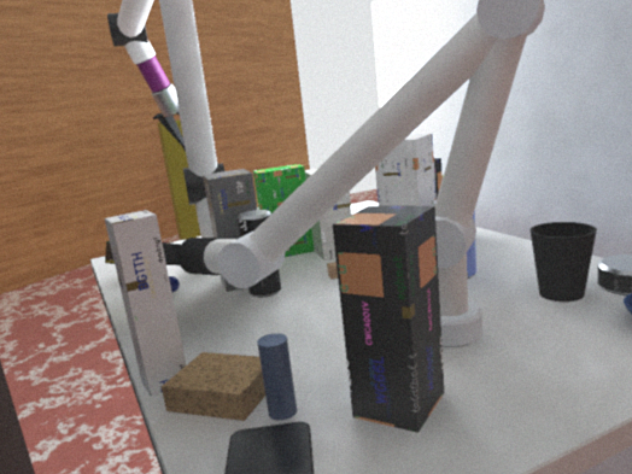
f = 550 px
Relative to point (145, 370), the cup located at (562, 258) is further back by 10 cm.
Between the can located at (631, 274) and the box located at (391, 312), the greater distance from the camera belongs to the can.
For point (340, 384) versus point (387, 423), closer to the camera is point (387, 423).
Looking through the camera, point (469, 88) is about 58 cm away.
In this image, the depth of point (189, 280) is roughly 102 cm.
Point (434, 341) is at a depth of 52 cm.
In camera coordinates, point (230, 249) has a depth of 66 cm.
